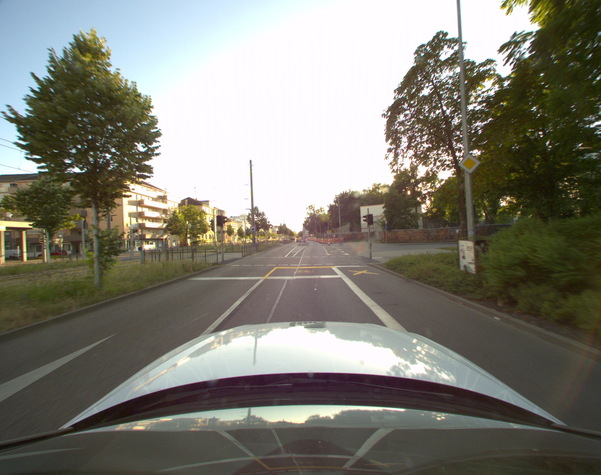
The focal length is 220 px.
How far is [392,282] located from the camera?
23.7ft

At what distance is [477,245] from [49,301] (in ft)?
33.4

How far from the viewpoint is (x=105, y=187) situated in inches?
252

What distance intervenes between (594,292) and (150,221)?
7146 centimetres

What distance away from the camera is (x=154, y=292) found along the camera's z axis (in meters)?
6.50

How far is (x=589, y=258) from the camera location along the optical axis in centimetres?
316

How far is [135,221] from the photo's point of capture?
53948 millimetres

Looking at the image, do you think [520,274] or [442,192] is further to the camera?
[442,192]

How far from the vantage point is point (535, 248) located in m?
4.06

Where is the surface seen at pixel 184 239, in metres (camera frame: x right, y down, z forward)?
(-38.51, 1.12, 72.33)

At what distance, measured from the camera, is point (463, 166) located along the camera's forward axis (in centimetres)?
617

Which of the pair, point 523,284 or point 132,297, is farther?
point 132,297

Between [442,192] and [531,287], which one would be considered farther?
[442,192]

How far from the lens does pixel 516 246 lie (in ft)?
14.5

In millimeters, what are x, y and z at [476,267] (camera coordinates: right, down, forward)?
(4463, 810, 5829)

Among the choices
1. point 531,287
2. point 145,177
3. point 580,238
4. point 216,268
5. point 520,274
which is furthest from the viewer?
point 216,268

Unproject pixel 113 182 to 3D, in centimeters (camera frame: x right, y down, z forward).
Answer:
(-531, -147, 626)

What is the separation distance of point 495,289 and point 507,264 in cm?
74

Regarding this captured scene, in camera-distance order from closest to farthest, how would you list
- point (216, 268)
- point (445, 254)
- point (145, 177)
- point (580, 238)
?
1. point (580, 238)
2. point (145, 177)
3. point (445, 254)
4. point (216, 268)

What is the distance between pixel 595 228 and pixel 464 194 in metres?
4.95

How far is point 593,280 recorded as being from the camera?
10.6ft

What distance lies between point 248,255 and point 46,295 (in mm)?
14584

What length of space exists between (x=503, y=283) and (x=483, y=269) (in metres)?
0.41
